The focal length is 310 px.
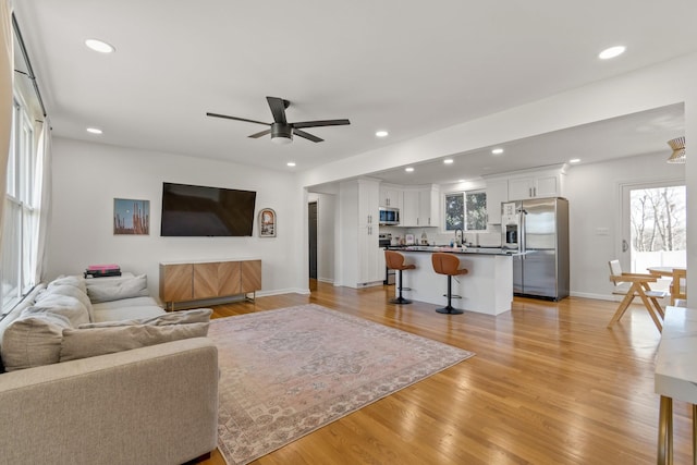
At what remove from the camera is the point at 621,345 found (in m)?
3.34

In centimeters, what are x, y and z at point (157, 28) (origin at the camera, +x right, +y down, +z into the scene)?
(-129, -137, 212)

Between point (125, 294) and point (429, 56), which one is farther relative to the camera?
point (125, 294)

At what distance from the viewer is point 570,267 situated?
6.11 metres

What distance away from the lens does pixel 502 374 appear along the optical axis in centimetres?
271

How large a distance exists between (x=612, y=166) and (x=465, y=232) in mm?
3065

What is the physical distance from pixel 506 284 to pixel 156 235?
5685 millimetres

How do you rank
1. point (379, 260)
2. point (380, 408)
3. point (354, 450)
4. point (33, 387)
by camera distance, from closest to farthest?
point (33, 387), point (354, 450), point (380, 408), point (379, 260)

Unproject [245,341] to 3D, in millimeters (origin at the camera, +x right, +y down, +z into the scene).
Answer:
(-1164, 1232, 3559)

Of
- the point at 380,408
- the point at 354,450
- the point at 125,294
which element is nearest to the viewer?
the point at 354,450

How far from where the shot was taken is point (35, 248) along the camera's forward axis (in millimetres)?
3467

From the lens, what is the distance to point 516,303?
553cm

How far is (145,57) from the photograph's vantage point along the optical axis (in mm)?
2459

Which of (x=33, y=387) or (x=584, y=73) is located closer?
(x=33, y=387)

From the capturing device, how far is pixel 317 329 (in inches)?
157

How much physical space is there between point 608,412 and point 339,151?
14.5 feet

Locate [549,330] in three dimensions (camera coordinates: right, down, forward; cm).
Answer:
(250, 122, 391)

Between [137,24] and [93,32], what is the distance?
371mm

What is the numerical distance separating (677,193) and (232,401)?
7.09m

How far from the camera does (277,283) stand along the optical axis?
6.54 m

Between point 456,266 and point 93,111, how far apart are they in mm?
4880

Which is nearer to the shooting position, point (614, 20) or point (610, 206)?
point (614, 20)

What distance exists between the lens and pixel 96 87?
9.71 feet
